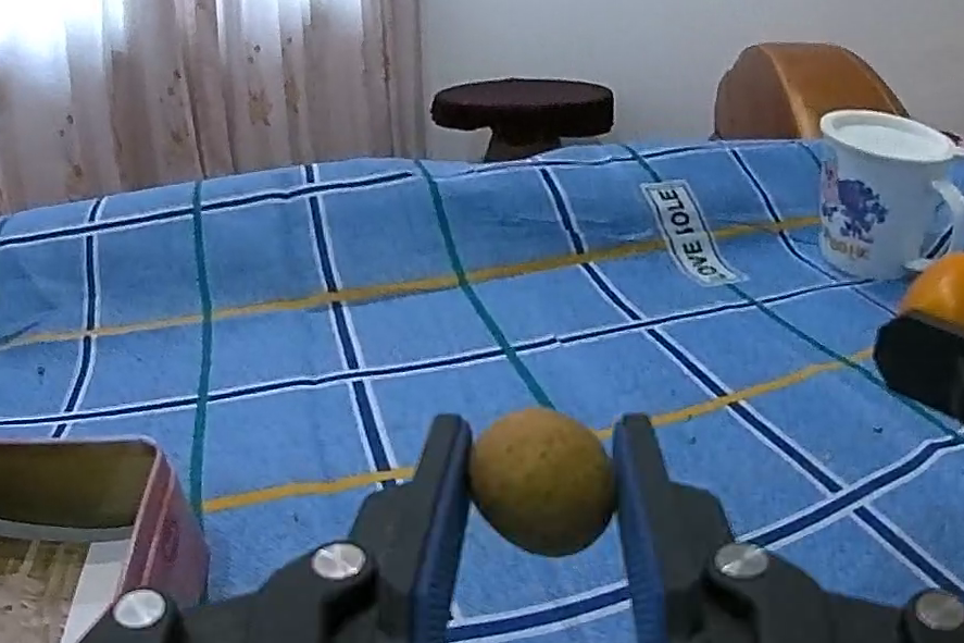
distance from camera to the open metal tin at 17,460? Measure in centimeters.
17.7
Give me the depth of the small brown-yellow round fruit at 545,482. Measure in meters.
0.103
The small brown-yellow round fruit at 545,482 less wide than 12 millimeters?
no
